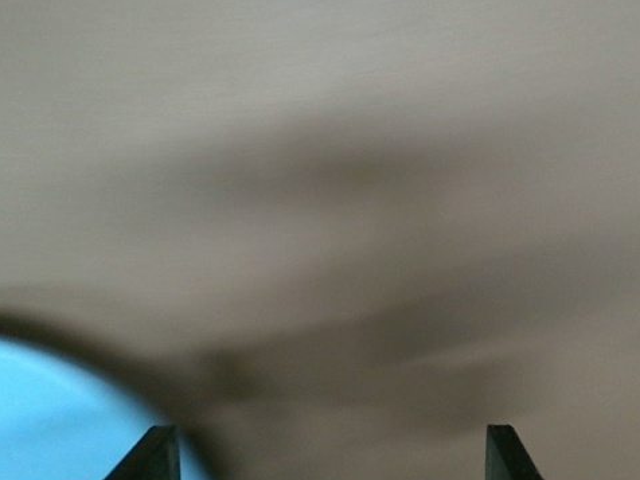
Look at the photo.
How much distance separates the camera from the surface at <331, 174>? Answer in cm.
19.0 cm

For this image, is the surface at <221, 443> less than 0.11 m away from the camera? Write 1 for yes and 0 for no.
0

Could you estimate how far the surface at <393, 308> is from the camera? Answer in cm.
20.1 cm

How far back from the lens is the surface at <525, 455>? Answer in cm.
12.5 cm

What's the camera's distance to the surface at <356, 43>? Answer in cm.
17.9 cm

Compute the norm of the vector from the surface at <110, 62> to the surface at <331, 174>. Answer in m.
0.085 m

